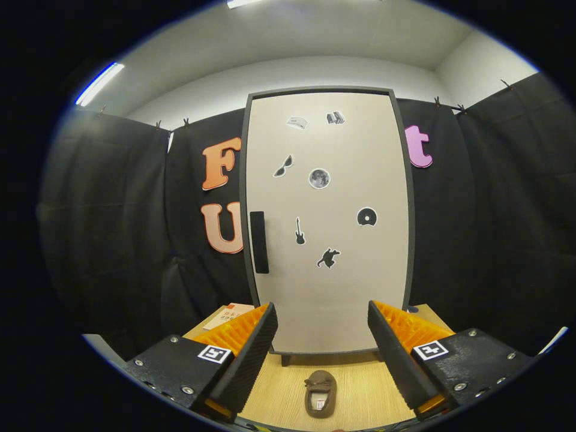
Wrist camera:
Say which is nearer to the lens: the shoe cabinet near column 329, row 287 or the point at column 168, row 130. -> Should be the shoe cabinet near column 329, row 287.
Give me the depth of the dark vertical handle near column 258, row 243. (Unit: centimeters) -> The dark vertical handle near column 258, row 243 sits about 38.4 centimeters away.
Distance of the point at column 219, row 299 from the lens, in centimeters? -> 112.1 centimeters from the camera.
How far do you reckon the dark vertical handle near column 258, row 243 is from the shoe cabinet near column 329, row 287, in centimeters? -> ~18.5 centimeters
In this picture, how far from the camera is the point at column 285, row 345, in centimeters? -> Roughly 42.5 centimeters from the viewpoint.
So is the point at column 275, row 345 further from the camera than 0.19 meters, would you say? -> yes
